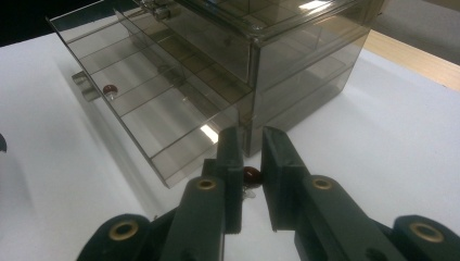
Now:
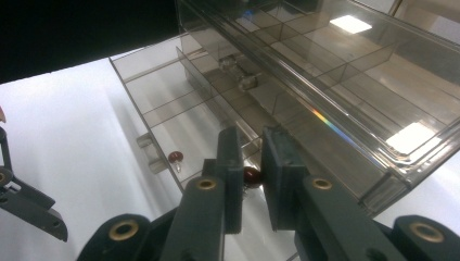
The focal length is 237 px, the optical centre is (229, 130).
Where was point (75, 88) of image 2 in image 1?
[22, 59]
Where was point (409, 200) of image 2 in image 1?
[324, 114]
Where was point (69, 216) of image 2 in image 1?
[19, 158]
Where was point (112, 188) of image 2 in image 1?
[60, 133]
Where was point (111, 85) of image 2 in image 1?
[59, 54]
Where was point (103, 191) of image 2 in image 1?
[51, 136]
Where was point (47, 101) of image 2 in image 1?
out of view
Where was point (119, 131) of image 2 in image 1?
[67, 89]
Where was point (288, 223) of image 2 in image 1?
on the gripper
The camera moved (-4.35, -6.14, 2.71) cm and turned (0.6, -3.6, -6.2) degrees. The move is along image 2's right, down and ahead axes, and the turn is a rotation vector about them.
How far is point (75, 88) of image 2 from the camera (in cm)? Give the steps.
In image 1: (22, 59)
Lens distortion: small
Corrected for the turn = (22, 59) rotated by (-0.6, 3.6, 6.2) degrees = (56, 45)
Disparity in y = 45 - 88 = -43 px
Pixels from centre = 45 - 130 = -85 px
Depth = (focal length · move down - pixels from centre · move ahead) / disparity = (237 · (-6.14) - (-85) · 2.71) / (-43) = (-1455.18 - (-230.35)) / (-43) = -1224.83 / (-43) = 28.5 cm
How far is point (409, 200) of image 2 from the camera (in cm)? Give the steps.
In image 1: (324, 114)
Lens distortion: small
Corrected for the turn = (324, 114) rotated by (-0.6, 3.6, 6.2) degrees = (343, 128)
Disparity in y = 128 - 200 = -72 px
Pixels from centre = 128 - 130 = -2 px
Depth = (focal length · move down - pixels from centre · move ahead) / disparity = (237 · (-6.14) - (-2) · 2.71) / (-72) = (-1455.18 - (-5.42)) / (-72) = -1449.76 / (-72) = 20.1 cm
